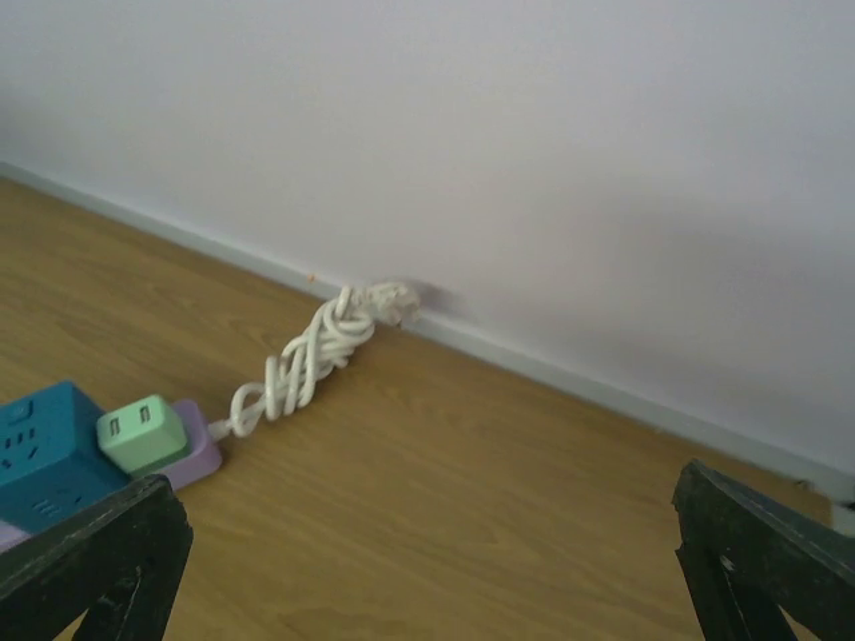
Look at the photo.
### Name the horizontal direction in the image that the blue socket block at (x=55, y=470) should be moved to align with the gripper.
Right

### Please indicate whether the purple power strip at (x=203, y=461) is to the left or right of the robot's gripper in the image.
Left

